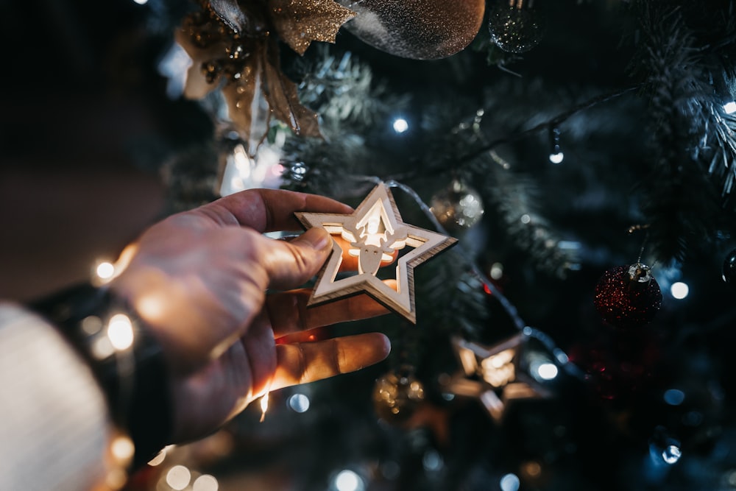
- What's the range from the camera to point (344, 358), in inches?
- Depth: 12.0 in.
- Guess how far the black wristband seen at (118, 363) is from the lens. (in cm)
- 23.7 cm from the camera.
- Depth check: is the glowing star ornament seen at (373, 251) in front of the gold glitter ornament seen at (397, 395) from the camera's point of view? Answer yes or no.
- yes
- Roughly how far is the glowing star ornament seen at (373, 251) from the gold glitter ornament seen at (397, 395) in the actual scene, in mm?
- It comes to 103 mm.
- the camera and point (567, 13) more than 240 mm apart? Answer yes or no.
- yes
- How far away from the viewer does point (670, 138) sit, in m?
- Looks like 0.253 m.
